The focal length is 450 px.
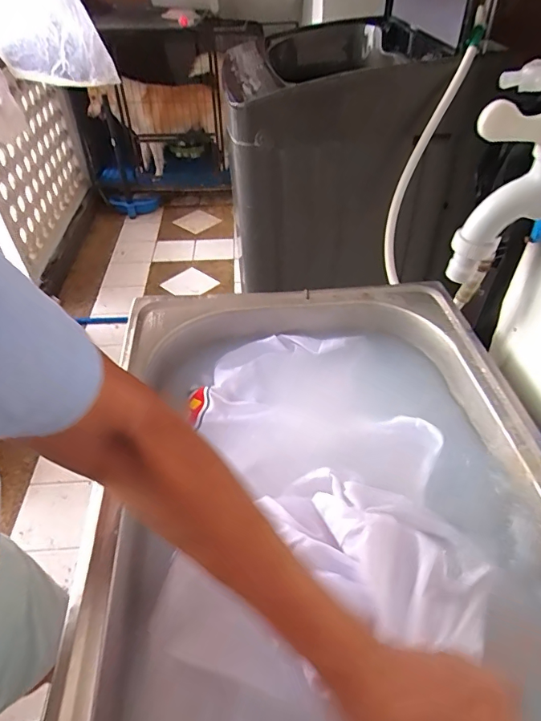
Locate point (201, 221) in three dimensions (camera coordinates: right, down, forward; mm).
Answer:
(-361, -726, 2372)

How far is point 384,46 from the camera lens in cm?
105.0

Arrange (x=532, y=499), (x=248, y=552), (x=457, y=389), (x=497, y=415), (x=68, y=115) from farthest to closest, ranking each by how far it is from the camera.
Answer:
(x=68, y=115)
(x=457, y=389)
(x=497, y=415)
(x=532, y=499)
(x=248, y=552)

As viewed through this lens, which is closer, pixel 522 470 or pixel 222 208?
pixel 522 470

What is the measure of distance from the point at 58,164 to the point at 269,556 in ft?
8.035

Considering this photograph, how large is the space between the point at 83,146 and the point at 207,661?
8.359ft

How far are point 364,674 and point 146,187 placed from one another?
2583 millimetres

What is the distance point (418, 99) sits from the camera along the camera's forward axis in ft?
2.828

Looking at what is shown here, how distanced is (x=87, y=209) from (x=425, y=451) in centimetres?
247.0

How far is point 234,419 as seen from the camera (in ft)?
1.612

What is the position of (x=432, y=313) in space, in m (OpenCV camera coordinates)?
(0.200, -0.057, 0.553)

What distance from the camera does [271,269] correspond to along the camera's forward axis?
3.067ft

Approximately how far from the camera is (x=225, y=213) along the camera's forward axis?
2.445 metres

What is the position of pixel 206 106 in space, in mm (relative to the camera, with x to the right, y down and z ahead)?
(-300, -1203, 2151)

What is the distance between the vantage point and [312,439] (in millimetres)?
475

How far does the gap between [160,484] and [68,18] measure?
1.991m

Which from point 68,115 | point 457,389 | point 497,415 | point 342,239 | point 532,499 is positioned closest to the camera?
point 532,499

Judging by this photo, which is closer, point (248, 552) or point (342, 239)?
point (248, 552)

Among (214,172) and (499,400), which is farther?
(214,172)

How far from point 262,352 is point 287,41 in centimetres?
89.4

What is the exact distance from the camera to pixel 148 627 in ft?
1.153

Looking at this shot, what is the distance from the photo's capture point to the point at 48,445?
0.991 ft

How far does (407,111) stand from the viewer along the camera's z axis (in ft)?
2.844
